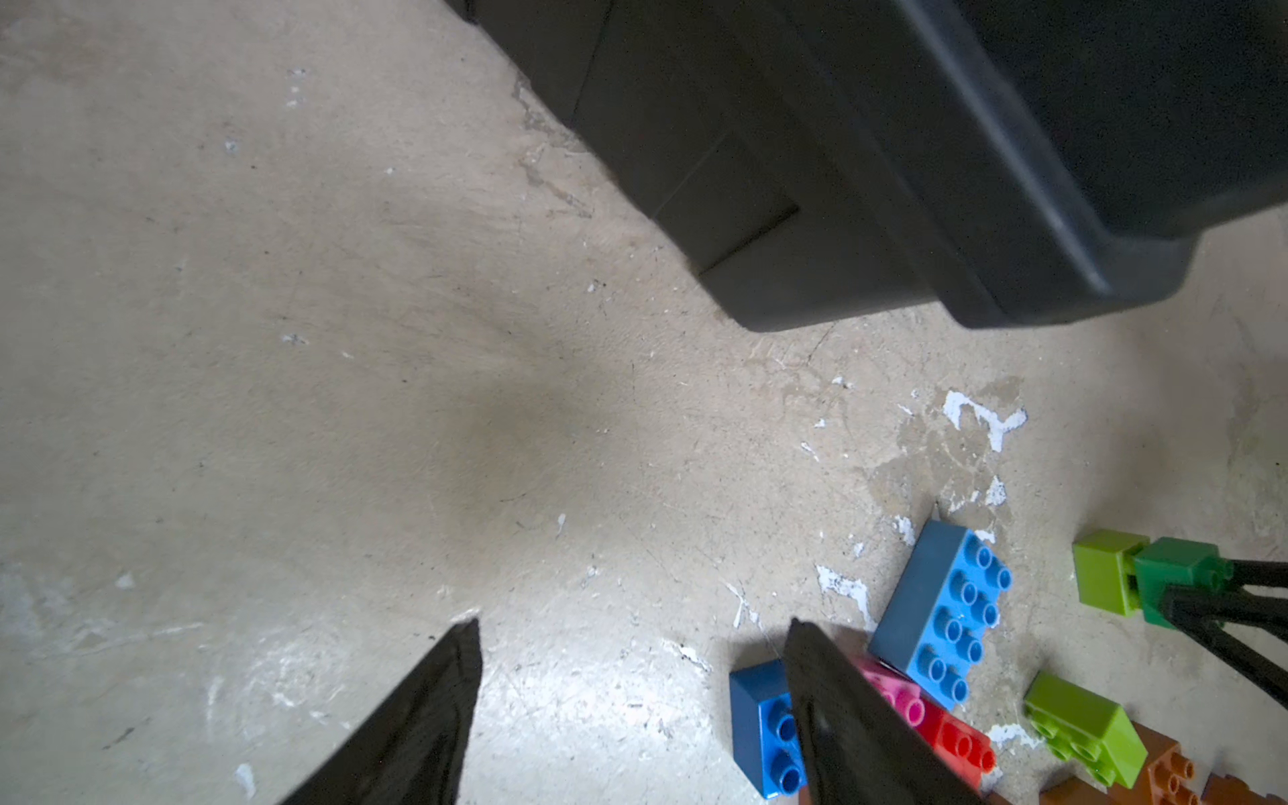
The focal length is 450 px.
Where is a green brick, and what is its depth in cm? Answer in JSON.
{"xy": [1084, 725], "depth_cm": 20.5}
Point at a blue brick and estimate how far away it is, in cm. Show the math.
Position in the image: (941, 613)
Endpoints: (914, 680), (979, 539)
Span in pixels = sqrt((979 - 914)^2 + (680 - 539)^2) = 155 px
Physical span ≈ 6.1 cm
Depth = focal length * physical span / span in pixels = 450 * 6.1 / 155 = 17.7 cm
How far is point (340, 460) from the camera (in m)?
0.13
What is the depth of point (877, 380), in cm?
20.5
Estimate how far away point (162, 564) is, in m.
0.12
